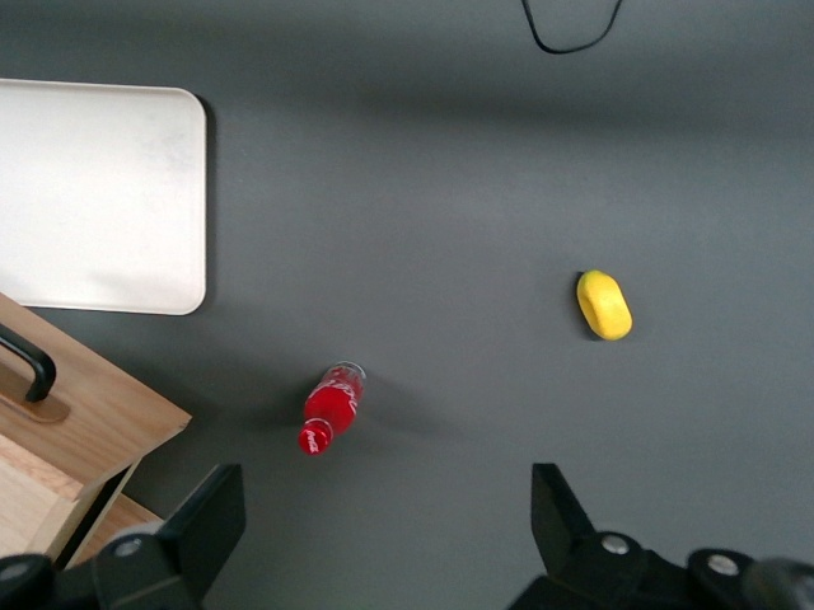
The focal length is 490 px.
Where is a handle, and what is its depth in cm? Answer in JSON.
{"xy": [43, 367], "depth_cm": 34.4}
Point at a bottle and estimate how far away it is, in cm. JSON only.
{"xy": [332, 403], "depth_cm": 49.1}
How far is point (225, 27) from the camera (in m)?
0.566
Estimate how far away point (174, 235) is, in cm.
60.0
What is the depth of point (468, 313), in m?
0.609
